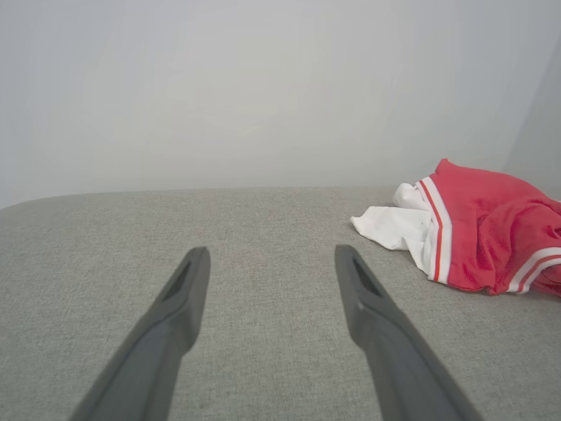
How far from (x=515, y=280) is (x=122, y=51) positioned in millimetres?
591

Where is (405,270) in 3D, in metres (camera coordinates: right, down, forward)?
(0.117, 0.056, 0.298)

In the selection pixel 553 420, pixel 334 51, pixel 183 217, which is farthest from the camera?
pixel 334 51

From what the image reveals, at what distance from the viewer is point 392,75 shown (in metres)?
0.572

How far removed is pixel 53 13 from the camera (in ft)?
1.447

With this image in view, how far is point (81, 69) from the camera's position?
0.488m

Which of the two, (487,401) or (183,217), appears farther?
(183,217)

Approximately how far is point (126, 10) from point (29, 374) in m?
0.484

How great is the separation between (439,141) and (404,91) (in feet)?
0.470

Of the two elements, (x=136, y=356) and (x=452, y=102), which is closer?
(x=136, y=356)

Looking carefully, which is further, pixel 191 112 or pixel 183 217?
pixel 191 112

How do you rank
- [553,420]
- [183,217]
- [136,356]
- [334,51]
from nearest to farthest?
1. [136,356]
2. [553,420]
3. [183,217]
4. [334,51]

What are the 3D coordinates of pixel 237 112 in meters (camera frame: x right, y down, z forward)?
(-0.077, -0.175, 0.561)

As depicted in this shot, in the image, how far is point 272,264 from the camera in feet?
0.992

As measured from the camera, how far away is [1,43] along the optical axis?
0.451m

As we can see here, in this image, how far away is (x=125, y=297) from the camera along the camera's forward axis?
272 mm

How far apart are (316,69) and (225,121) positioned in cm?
18.6

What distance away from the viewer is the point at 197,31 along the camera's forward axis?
48.6 cm

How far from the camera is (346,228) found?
1.177 feet

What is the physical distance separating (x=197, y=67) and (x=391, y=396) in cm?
54.9

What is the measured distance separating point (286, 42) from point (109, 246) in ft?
1.356

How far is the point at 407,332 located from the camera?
7.3 centimetres

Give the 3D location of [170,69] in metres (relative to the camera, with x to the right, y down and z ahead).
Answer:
(-0.181, -0.232, 0.508)
